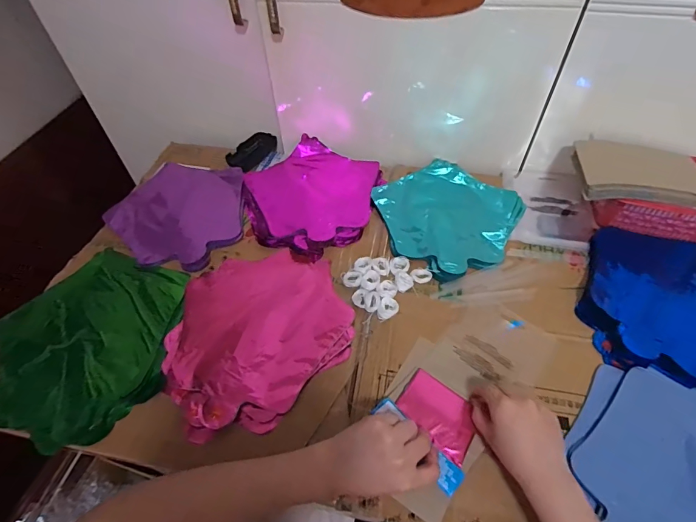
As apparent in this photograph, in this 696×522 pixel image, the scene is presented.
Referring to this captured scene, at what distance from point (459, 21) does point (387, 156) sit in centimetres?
23.6

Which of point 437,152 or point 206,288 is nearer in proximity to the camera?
point 206,288

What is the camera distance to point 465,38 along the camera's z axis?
0.59 meters

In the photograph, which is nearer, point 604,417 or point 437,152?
point 604,417

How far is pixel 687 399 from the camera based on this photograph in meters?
0.47

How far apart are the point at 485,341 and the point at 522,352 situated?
0.05 meters

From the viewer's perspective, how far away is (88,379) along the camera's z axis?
484 mm

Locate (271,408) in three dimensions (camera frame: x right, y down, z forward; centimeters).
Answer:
(-9.1, 17.5, 47.0)

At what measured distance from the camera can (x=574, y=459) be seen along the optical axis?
43.4 centimetres

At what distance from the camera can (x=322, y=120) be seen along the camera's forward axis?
0.72 metres

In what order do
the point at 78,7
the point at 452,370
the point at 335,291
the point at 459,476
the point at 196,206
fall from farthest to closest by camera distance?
the point at 78,7
the point at 196,206
the point at 335,291
the point at 452,370
the point at 459,476

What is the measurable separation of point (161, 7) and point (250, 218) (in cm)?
65.3

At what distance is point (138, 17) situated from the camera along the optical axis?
0.89 metres

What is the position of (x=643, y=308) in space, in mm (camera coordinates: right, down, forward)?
(400, 65, 544)

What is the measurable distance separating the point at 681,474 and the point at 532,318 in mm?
213

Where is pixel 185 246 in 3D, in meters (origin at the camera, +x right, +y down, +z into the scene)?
(-0.255, -0.023, 0.621)

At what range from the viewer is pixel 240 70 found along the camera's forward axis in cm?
113.0

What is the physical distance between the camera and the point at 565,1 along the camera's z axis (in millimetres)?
540

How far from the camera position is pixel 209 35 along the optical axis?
1041 millimetres

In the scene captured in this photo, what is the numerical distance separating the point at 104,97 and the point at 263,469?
3.025 ft

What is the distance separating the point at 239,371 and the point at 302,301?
4.92 inches

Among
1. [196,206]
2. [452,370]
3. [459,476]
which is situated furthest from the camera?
[196,206]

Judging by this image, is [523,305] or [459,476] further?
[523,305]
